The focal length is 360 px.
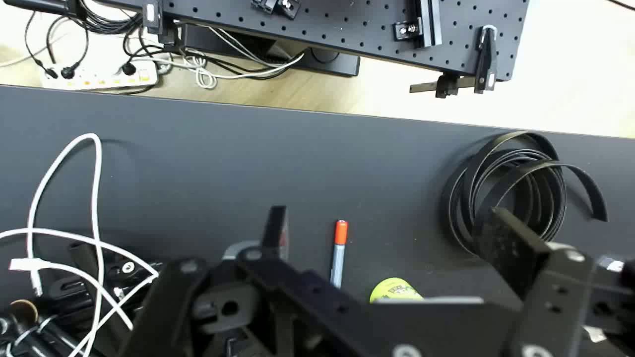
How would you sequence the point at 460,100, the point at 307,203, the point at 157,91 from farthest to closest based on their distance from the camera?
the point at 460,100 → the point at 157,91 → the point at 307,203

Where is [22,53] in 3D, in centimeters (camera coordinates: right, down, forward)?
(-88.4, -37.9, 108.6)

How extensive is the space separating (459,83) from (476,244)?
28.6 cm

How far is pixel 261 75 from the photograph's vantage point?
1.28m

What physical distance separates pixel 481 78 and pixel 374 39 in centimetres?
19.3

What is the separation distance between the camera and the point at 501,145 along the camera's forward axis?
636mm

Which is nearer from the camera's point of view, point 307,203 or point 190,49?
point 307,203

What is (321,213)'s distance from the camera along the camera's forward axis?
600 mm

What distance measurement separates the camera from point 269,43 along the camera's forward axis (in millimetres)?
1209

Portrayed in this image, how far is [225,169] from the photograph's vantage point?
1.800 feet

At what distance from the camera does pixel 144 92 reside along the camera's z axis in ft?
4.01

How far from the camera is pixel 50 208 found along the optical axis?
1.641 ft

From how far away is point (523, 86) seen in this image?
1583 mm

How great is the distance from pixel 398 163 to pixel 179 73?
0.93 meters

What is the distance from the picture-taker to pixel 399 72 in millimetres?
1434

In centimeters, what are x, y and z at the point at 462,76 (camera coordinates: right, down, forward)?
(25.0, -18.0, 63.2)

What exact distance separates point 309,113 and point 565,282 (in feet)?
1.61

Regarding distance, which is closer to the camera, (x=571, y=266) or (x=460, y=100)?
(x=571, y=266)

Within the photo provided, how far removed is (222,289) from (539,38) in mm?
1857

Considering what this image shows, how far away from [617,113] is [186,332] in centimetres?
222.6

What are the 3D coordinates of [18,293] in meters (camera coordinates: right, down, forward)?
(-0.417, 0.158, 0.505)

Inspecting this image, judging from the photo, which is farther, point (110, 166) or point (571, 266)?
point (110, 166)

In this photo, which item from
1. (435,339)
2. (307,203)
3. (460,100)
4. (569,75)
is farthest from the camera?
(569,75)
